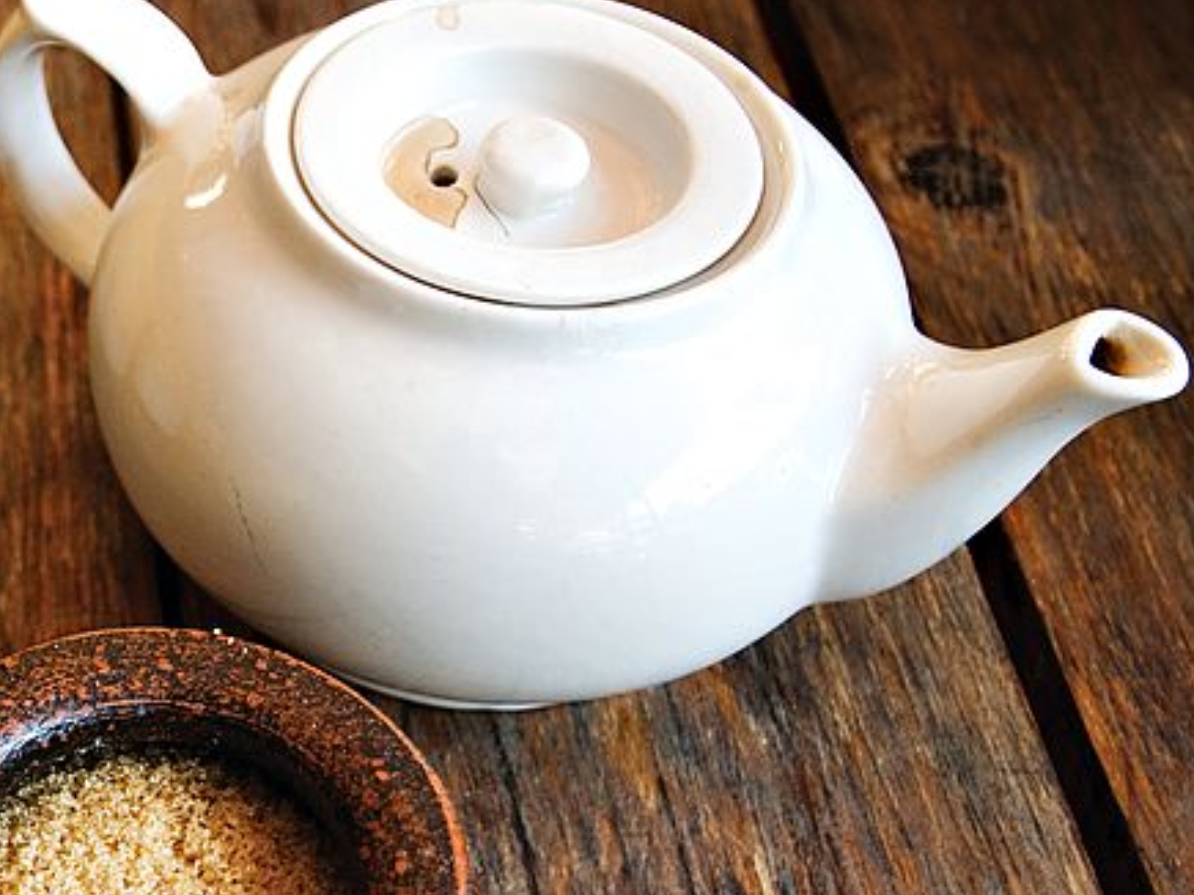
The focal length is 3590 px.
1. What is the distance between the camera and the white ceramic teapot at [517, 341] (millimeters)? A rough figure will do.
I'd say 580 millimeters.
